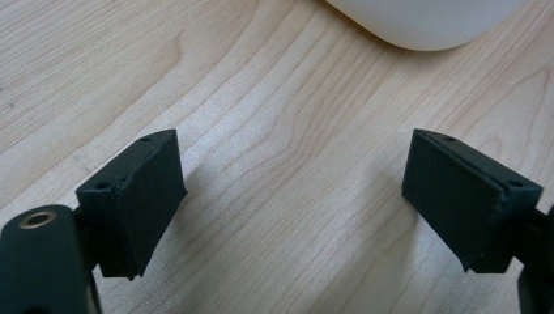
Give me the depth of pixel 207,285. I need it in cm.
9.0 centimeters
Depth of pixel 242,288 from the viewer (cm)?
9.0 centimeters
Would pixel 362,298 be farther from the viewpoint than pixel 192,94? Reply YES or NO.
NO
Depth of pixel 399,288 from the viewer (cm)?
9.0 centimeters
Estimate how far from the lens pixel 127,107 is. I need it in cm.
11.5 centimeters
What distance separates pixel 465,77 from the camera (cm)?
12.6 centimeters
